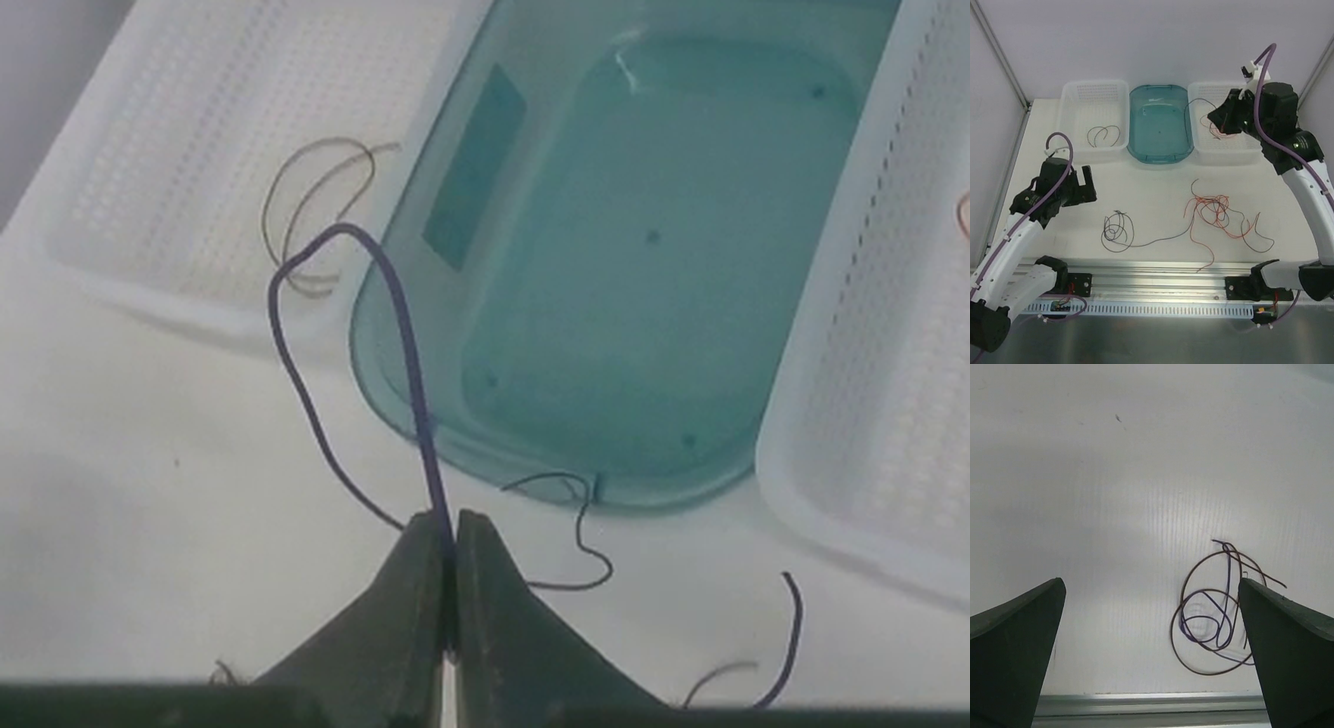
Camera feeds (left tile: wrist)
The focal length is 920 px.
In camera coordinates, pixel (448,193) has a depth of 57.7cm.
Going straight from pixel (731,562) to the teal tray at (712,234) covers 20.3cm.
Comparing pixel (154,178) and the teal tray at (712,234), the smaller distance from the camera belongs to the teal tray at (712,234).
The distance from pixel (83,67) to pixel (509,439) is 63.0cm.
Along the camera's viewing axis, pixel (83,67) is 90.7cm out.
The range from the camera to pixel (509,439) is 55.9cm.
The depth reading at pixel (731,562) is 49.7cm.
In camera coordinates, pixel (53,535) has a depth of 64.5cm.
